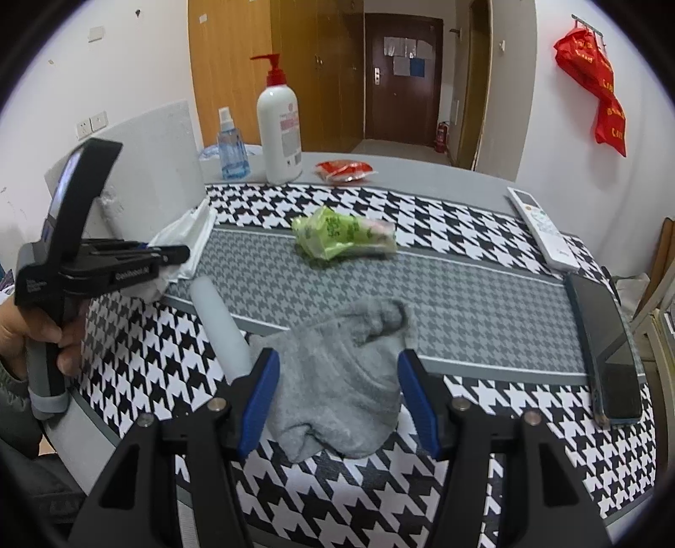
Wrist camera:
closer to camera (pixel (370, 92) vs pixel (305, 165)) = Pixel (305, 165).
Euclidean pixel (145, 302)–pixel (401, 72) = 3.8m.
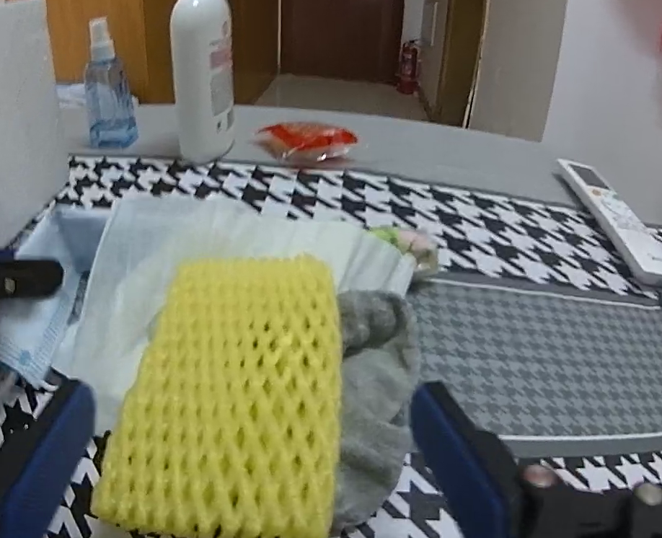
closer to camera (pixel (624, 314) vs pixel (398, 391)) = Pixel (398, 391).
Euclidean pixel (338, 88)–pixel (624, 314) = 3.4m.
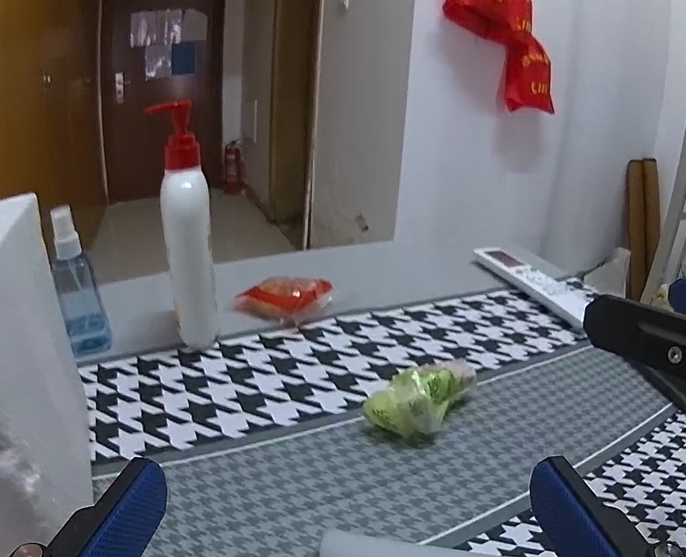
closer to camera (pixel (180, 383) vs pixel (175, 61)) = Pixel (180, 383).
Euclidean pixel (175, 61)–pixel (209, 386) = 3.7m.
